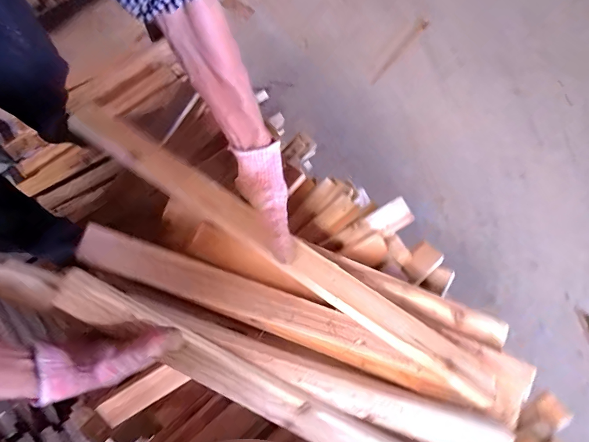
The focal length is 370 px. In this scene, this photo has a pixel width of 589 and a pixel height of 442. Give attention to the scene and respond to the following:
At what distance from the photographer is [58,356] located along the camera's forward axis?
357mm

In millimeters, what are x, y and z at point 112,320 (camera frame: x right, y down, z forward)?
(-197, 108, 383)

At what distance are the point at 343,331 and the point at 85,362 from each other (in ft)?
0.956

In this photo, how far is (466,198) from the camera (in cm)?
167.9

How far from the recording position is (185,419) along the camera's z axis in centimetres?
55.4

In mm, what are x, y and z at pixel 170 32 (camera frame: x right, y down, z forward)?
(-124, -187, 357)

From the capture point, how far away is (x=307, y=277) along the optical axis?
1.464ft

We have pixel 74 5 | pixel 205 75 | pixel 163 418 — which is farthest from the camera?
pixel 74 5

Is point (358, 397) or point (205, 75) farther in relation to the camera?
point (358, 397)

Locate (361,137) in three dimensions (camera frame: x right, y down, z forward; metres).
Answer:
(0.314, -0.395, 1.773)

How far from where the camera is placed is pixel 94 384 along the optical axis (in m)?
0.365

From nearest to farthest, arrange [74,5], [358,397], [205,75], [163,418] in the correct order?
[205,75]
[358,397]
[163,418]
[74,5]

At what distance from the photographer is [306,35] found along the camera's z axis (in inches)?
75.33

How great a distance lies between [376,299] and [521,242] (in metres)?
1.430

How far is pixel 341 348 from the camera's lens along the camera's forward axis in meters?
0.474

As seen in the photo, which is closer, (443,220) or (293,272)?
(293,272)

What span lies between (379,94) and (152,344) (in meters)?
1.745

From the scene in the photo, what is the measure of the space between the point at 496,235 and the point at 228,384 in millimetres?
1499

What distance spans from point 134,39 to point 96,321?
1793 mm

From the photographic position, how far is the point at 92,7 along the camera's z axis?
1.649 metres

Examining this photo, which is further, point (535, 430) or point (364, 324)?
point (535, 430)

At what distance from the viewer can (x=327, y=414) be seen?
43.1cm

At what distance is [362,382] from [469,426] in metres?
0.140
